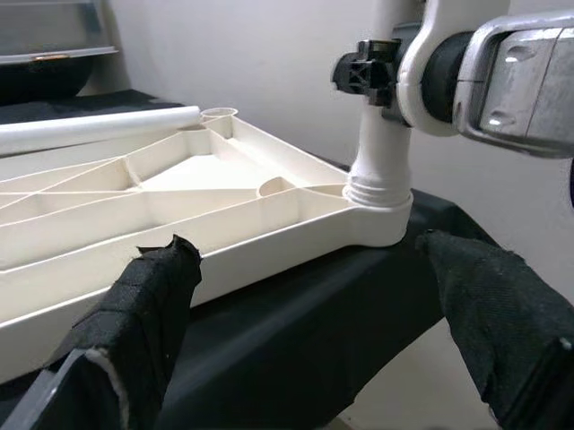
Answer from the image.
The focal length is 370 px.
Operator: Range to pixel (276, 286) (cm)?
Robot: 27.1 cm or so.
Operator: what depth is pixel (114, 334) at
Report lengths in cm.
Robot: The camera is 6.1 cm from pixel (114, 334).
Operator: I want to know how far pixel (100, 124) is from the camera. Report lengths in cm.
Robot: That's 46.3 cm.
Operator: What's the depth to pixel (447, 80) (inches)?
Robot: It's roughly 7.6 in from the lens.
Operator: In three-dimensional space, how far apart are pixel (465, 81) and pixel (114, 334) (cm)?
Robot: roughly 18.2 cm
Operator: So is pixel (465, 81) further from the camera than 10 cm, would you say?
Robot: yes
